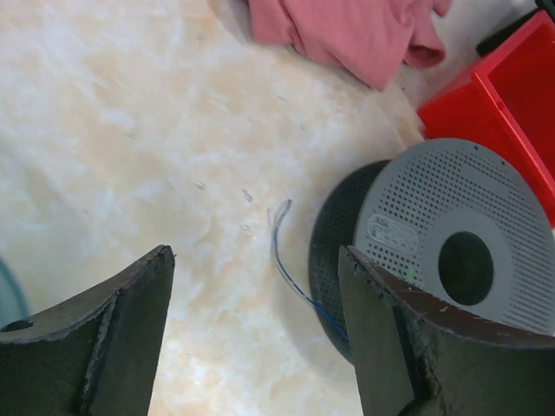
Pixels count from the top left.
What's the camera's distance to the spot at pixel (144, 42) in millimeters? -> 282 millimetres
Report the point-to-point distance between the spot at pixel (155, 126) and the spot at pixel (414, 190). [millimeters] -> 196 millimetres
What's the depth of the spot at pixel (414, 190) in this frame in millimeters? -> 275 millimetres
